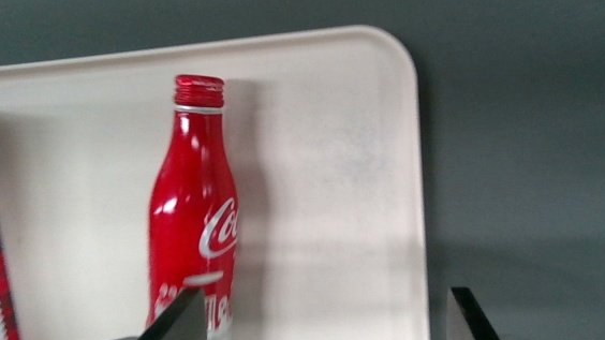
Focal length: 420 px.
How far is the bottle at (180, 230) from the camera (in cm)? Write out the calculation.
Actual span ~ 5.4 cm
Edges: (148, 230), (237, 232)
Span in the image = sqrt((237 - 148)**2 + (232 - 230)**2) = 89 px
Depth = focal length * actual span / span in the image = 420 * 5.4 / 89 = 25.5 cm
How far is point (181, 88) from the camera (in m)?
0.256
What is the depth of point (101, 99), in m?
0.310
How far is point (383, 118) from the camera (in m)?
0.274
